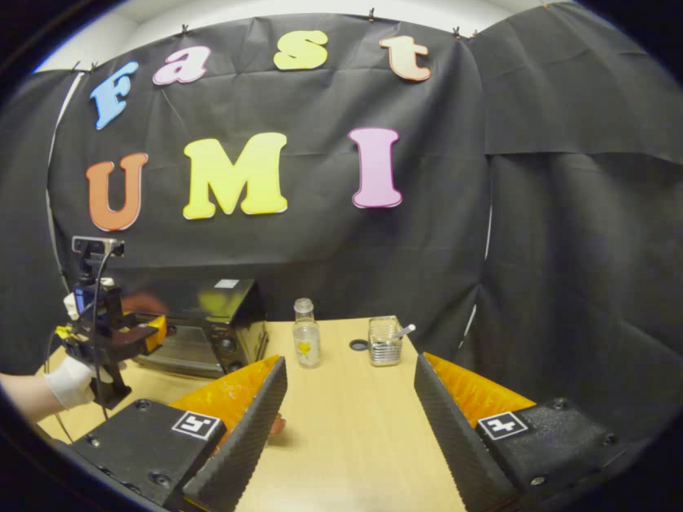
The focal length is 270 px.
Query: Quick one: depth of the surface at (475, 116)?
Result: Around 76.1 centimetres.
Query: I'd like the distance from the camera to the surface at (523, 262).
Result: Somewhere near 70.5 centimetres.
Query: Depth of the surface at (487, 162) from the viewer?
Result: Depth: 80.9 centimetres.
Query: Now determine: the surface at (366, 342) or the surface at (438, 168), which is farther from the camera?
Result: Farther: the surface at (438, 168)
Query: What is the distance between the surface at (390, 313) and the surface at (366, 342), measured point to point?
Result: Around 28.0 centimetres, point to point.
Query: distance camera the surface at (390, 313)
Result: Roughly 91.8 centimetres.
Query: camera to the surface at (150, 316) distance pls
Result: The camera is 43.4 centimetres from the surface at (150, 316).
